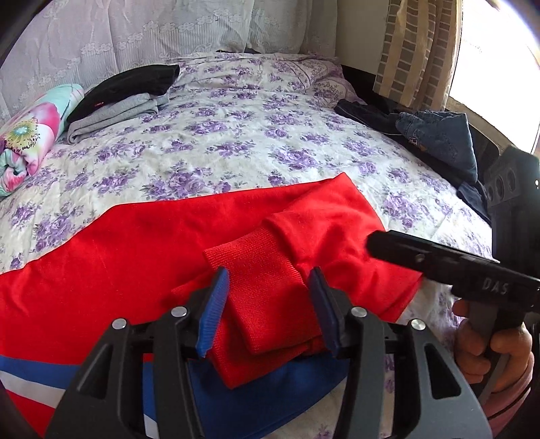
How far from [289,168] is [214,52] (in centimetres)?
58.5

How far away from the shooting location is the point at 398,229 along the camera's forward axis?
20.3 centimetres

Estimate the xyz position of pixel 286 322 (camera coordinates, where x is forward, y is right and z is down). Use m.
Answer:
(0.103, 0.010, 0.054)

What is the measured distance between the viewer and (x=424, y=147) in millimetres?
380

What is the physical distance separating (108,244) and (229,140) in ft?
0.714

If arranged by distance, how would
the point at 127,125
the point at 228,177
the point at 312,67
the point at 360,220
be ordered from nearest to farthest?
the point at 360,220 < the point at 228,177 < the point at 127,125 < the point at 312,67

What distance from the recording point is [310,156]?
11.29 inches

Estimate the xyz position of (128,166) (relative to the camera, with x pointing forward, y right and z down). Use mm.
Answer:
(221, -184, -72)

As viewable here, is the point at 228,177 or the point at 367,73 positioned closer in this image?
the point at 228,177

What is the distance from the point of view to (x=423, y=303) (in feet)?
0.427

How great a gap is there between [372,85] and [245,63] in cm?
49.6

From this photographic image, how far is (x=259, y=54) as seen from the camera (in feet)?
1.846

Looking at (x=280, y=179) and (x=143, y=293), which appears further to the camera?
(x=280, y=179)

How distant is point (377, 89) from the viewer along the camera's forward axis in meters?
0.572

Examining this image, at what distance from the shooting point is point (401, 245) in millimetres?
108

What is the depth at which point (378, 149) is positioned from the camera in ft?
1.195

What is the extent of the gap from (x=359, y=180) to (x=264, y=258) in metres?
0.201

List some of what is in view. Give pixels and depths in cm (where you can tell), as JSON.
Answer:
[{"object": "curtain", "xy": [415, 50]}, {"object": "ribbed red cuff", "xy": [266, 293], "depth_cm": 11.3}, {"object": "red pants", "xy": [141, 250], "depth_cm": 13.2}]
